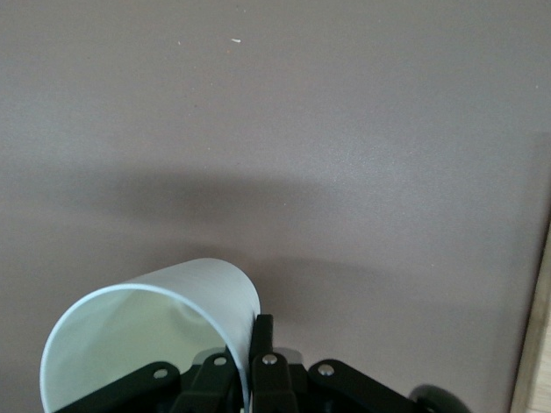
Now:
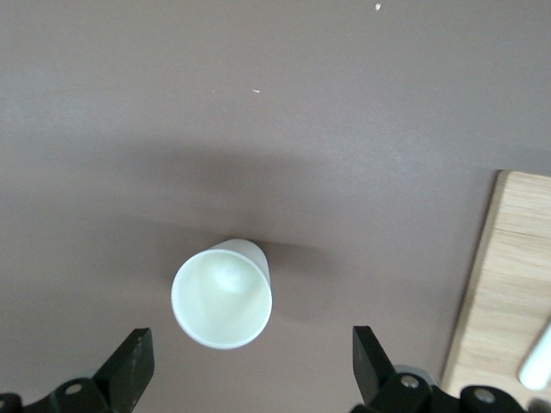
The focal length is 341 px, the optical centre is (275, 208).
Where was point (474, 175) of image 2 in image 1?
[532, 142]
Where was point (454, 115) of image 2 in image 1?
[501, 61]
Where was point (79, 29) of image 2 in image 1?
out of view
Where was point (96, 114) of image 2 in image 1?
[21, 77]
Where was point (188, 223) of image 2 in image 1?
[146, 221]
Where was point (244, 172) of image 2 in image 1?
[221, 148]
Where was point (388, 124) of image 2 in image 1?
[413, 76]
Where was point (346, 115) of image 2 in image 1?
[356, 67]
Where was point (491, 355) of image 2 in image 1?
out of view
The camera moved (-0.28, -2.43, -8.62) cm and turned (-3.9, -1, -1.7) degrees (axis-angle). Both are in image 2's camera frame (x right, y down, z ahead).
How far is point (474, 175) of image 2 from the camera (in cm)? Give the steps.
In image 1: (532, 142)
Lens distortion: small
With the camera's turn undone = (532, 142) rotated by (3.9, 1, 1.7) degrees = (548, 125)
Disparity in x = 548 - 474 = 74 px
Pixels from centre = 548 - 275 = 273 px
Depth = (focal length * move right - pixels from centre * move ahead) / disparity = (341 * (-0.28) - 273 * (-8.62)) / 74 = (-95.48 - (-2353.26)) / 74 = 2257.78 / 74 = 30.5 cm
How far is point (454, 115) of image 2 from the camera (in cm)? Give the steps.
In image 1: (501, 61)
Lens distortion: small
With the camera's turn undone = (501, 61) rotated by (3.9, 1, 1.7) degrees = (522, 38)
Disparity in y = 38 - 115 = -77 px
Pixels from centre = 38 - 208 = -170 px
Depth = (focal length * move down - pixels from centre * move ahead) / disparity = (341 * (-2.43) - (-170) * (-8.62)) / (-77) = (-828.63 - 1465.4) / (-77) = -2294.03 / (-77) = 29.8 cm
